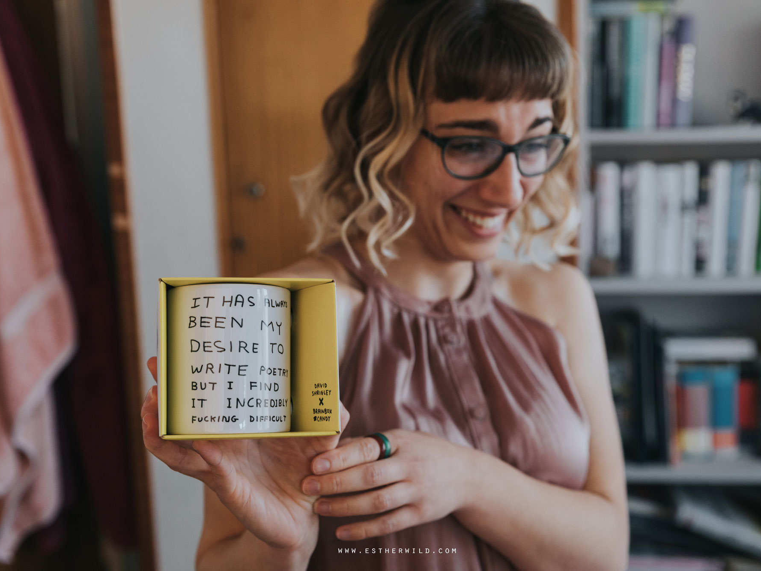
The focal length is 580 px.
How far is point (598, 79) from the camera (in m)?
1.213
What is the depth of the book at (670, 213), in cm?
124.1
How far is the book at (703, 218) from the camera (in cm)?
124.1
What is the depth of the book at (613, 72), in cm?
120.4
